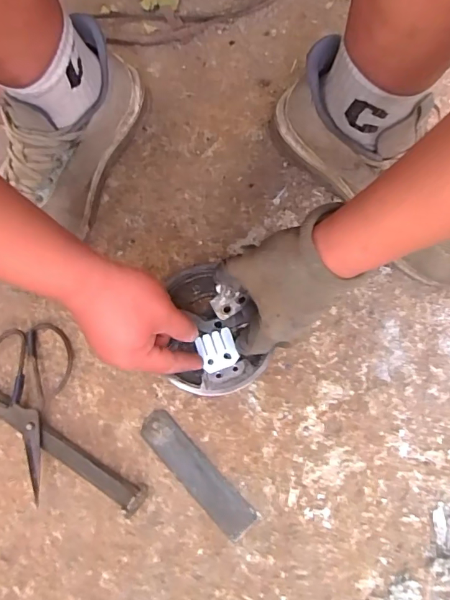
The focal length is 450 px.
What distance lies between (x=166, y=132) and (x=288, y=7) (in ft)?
0.872

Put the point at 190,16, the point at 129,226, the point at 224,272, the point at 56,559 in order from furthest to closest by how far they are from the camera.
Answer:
the point at 190,16
the point at 129,226
the point at 56,559
the point at 224,272

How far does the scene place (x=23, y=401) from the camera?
1.643ft

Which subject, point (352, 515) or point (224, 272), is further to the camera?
point (352, 515)

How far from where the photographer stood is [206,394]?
0.495 meters

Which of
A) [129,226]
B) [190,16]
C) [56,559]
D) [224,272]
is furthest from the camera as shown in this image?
[190,16]

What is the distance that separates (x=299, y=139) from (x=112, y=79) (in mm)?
223

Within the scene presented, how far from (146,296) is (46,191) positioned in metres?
0.188

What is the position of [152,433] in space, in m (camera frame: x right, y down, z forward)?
(-0.079, 0.145, 0.499)

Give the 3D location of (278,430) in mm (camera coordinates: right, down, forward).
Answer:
(59, 142, 496)

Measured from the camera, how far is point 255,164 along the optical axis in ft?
1.897

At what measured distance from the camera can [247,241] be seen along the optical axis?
0.554 meters

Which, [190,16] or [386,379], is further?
[190,16]

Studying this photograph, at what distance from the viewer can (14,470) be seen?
50.2 cm

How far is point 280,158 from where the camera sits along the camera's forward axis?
1.892ft

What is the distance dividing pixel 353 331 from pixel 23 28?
43.2cm

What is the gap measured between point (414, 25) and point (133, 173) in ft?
1.213

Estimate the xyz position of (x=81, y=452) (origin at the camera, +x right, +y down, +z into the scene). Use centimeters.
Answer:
(-15.2, 16.2, 48.7)

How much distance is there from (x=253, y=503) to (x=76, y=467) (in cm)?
18.8

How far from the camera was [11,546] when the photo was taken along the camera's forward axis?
480mm

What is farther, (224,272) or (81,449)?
(81,449)

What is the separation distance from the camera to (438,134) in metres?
0.283

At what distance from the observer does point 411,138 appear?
16.87 inches
